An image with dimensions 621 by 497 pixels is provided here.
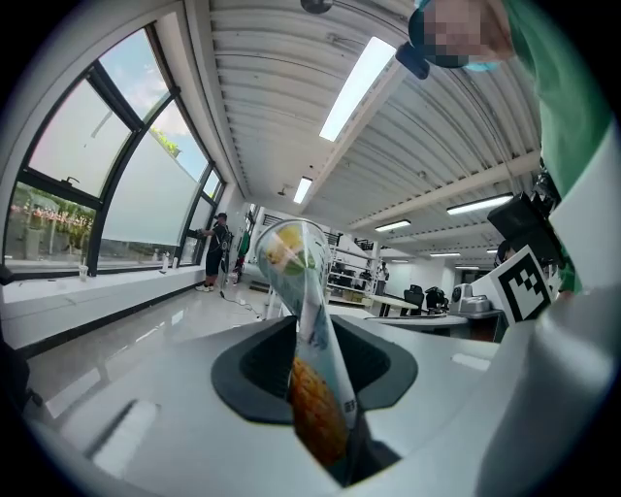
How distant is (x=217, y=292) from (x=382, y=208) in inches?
170.65

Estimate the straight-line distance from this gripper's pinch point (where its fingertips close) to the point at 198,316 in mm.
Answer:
2277

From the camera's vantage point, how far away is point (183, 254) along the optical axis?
2.416 m

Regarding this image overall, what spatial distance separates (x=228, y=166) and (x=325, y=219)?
3.395 metres

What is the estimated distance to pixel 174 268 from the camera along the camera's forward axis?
6.527ft

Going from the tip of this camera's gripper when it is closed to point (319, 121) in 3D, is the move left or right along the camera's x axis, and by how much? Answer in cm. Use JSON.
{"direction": "right", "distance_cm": 12.5}

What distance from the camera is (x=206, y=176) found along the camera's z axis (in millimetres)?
2328

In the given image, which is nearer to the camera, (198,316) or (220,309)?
(198,316)

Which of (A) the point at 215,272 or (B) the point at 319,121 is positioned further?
(A) the point at 215,272

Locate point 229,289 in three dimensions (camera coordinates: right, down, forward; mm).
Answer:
(-1918, 1053, 3187)

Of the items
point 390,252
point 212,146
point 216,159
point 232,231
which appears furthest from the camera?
point 390,252

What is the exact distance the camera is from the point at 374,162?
205.3cm

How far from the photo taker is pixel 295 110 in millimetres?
1448

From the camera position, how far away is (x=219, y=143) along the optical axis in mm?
1926

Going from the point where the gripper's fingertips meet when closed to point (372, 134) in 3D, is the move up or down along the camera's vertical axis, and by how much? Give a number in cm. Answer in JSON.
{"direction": "up", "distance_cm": 150.9}

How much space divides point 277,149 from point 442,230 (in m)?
4.769

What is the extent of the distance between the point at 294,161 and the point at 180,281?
2.971 meters

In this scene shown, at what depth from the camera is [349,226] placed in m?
4.945

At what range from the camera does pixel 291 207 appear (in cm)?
463.3

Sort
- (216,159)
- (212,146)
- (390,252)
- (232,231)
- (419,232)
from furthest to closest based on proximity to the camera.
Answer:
(390,252)
(419,232)
(232,231)
(216,159)
(212,146)

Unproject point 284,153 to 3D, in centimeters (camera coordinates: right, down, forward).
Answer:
(-44.5, -166.6, 237.5)

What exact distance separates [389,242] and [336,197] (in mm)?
2715

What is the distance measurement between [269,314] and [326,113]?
113.50 inches

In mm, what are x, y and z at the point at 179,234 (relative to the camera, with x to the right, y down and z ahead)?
(-2330, -206, 2107)

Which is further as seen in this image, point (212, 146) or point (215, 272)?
point (215, 272)

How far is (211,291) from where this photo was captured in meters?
2.658

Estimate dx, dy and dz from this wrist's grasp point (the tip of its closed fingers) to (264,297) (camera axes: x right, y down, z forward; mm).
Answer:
(-1121, 1224, 3316)
